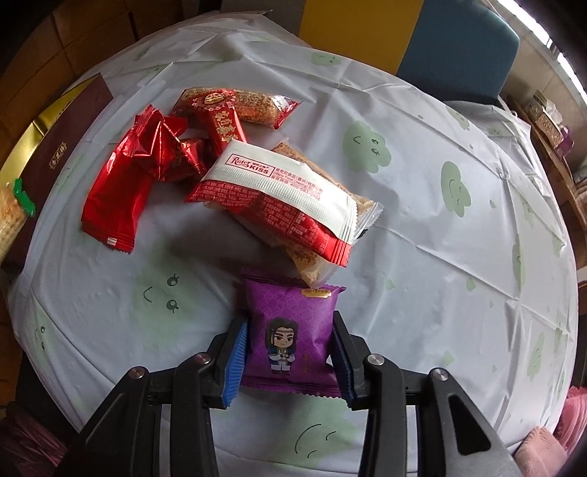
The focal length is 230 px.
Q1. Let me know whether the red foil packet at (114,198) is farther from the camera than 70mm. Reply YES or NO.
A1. YES.

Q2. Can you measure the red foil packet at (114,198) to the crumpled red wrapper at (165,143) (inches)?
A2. Approx. 2.3in.

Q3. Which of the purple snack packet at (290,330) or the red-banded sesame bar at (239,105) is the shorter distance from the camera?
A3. The purple snack packet.

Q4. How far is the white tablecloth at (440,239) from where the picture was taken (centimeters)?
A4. Approx. 14.7cm.

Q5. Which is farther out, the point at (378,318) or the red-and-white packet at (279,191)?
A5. The point at (378,318).

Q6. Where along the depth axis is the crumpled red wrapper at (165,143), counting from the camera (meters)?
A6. Approx. 0.110m.

